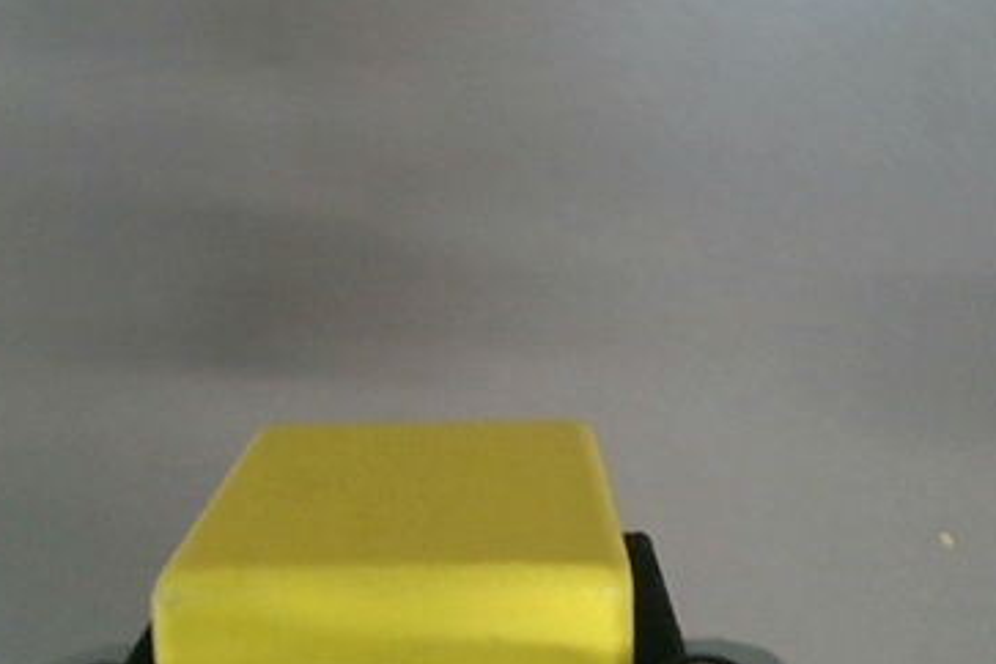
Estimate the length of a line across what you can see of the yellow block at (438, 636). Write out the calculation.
Actual span ≈ 5.1 cm
Opposite edges: (155, 636), (632, 636)
Apparent span = 632 − 155 = 477 px
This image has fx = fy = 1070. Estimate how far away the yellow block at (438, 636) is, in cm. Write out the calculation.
Distance from the camera = focal length × actual span ÷ apparent span = 1070 × 5.1 ÷ 477 = 11.4 cm
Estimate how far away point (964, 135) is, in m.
0.311
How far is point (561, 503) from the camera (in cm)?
12.7
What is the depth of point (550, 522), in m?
0.121
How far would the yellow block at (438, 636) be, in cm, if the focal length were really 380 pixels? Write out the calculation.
Distance from the camera = focal length × actual span ÷ apparent span = 380 × 5.1 ÷ 477 = 4.1 cm
